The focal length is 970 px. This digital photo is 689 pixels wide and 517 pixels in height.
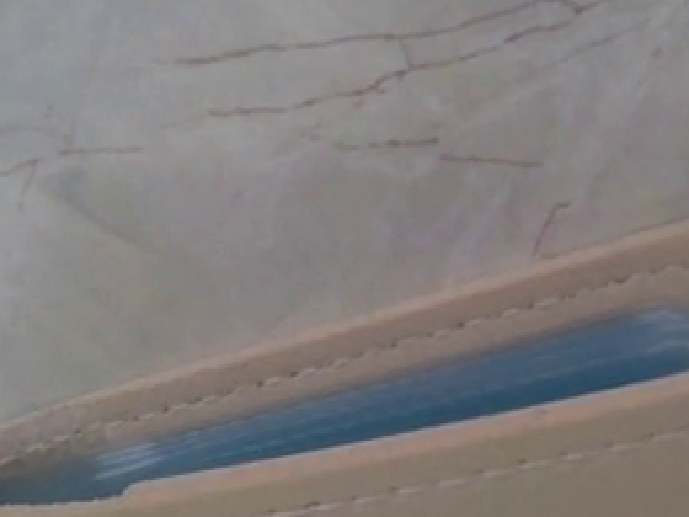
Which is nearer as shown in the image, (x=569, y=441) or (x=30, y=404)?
(x=569, y=441)

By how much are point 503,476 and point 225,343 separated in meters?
0.03

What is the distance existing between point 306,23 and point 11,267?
33mm

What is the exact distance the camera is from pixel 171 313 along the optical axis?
0.281 feet

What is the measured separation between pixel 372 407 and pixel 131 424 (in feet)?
0.07

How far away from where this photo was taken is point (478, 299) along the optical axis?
7.9cm

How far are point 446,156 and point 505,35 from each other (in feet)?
0.03

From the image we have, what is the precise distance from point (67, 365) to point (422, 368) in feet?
0.10

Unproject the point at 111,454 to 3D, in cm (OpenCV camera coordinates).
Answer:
(-2.1, 1.8, 8.9)

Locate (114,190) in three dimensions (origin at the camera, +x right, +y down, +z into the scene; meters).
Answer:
(-0.019, -0.005, 0.083)

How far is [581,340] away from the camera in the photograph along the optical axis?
7.7 centimetres

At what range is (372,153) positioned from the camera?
7.8cm

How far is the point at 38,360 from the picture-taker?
0.09m

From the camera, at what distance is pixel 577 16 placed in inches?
2.83

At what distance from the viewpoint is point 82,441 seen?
3.52 inches

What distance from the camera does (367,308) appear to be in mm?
82

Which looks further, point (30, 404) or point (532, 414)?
point (30, 404)

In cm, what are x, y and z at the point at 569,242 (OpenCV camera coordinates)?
(1.8, -0.1, 7.7)

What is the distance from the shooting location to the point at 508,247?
0.08 meters

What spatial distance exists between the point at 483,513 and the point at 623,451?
12 millimetres
